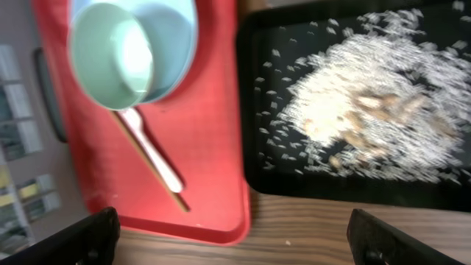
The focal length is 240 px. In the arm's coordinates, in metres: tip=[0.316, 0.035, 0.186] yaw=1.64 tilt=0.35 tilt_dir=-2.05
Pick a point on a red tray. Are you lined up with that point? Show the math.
Red tray: at (214, 148)
Spot straight below the gripper: (284, 123)
Offset right in the image ≈ -0.087 m
Offset up in the image ≈ -0.040 m
Image right, in the arm's axes = (cos(yaw), sin(yaw)) = (cos(1.64), sin(1.64)) = (-0.069, 0.998)
Image up, in the arm's axes = (-sin(yaw), cos(yaw)) = (-0.998, -0.069)
Move = offset right · image right + offset up · image up = -0.087 · (-0.069, 0.998) + (-0.040) · (-0.998, -0.069) = (0.046, -0.084) m
Target = tip + move = (0.316, 0.035) + (0.046, -0.084) = (0.362, -0.049) m
Distance to move = √(0.046² + (-0.084)²) = 0.096 m
Lined up (within 0.02 m)? 0.096 ≥ 0.02, so no
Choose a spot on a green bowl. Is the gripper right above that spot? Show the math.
Green bowl: at (118, 54)
Spot straight below the gripper: (284, 123)
Offset right in the image ≈ -0.221 m
Offset up in the image ≈ 0.078 m
Image right, in the arm's axes = (cos(yaw), sin(yaw)) = (cos(1.64), sin(1.64)) = (-0.069, 0.998)
Image up, in the arm's axes = (-sin(yaw), cos(yaw)) = (-0.998, -0.069)
Move = offset right · image right + offset up · image up = -0.221 · (-0.069, 0.998) + 0.078 · (-0.998, -0.069) = (-0.063, -0.226) m
Target = tip + move = (0.316, 0.035) + (-0.063, -0.226) = (0.253, -0.191) m
Distance to move = √((-0.063)² + (-0.226)²) = 0.235 m
Lined up (within 0.02 m)? 0.235 ≥ 0.02, so no
